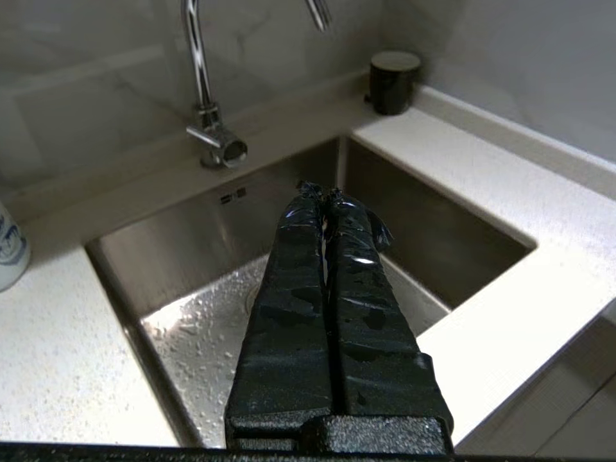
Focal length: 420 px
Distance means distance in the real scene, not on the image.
Going straight from the point at (131,254) to the point at (199,370) covers 0.216 m.
In this image, the depth of the point at (131,254) is roughly 0.648 m.
In camera coordinates, the point at (468,186) has a depth of 0.658 m.
Of the point at (31,234) and the point at (378,196), the one sitting further away is the point at (378,196).
Of the point at (564,376) and the point at (450,296), the one farther from the camera is the point at (450,296).
In this image, the depth of the point at (199,370) is roughly 0.658 m.
